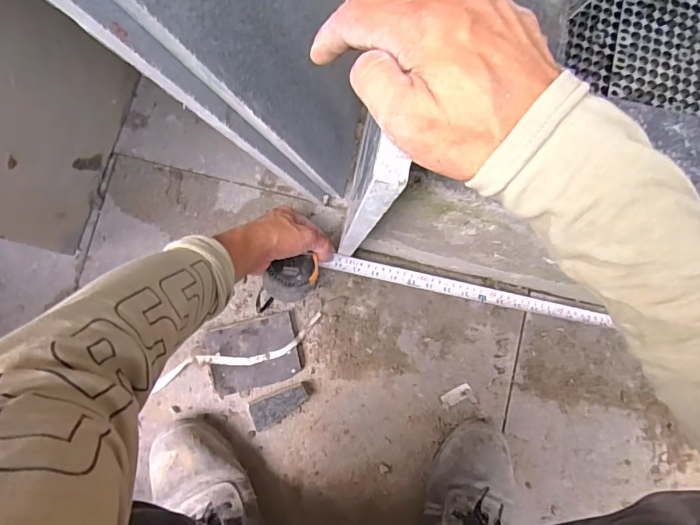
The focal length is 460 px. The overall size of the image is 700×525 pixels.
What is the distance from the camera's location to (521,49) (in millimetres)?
210

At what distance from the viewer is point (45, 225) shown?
1.775 feet

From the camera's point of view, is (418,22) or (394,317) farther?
(394,317)

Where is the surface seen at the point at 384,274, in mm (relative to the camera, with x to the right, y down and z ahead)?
(46, 16, 616)

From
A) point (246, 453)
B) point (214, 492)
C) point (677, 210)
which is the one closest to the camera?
point (677, 210)

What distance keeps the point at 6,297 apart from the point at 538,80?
68.0cm

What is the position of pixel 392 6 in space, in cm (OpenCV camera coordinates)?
(2.0, -12.2, 21.8)

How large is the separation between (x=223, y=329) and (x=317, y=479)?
0.768 feet

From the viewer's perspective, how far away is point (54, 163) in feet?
1.733

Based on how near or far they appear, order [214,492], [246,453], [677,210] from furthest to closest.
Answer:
[246,453]
[214,492]
[677,210]

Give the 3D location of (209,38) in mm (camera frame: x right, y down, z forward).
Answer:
(-104, -165, 336)

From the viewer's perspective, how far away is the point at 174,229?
625mm

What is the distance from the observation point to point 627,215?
0.650ft

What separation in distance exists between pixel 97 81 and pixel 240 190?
211 mm

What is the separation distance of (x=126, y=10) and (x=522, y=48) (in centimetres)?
23.9

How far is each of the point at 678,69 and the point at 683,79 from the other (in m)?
0.022

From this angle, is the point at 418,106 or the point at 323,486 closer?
the point at 418,106

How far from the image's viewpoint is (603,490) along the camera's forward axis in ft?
2.076

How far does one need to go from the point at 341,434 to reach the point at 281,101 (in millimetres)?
425

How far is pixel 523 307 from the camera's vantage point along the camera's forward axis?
63.8 centimetres

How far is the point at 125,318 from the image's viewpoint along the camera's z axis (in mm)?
291

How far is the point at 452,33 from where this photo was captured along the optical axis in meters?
0.202

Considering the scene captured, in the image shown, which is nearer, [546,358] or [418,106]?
[418,106]
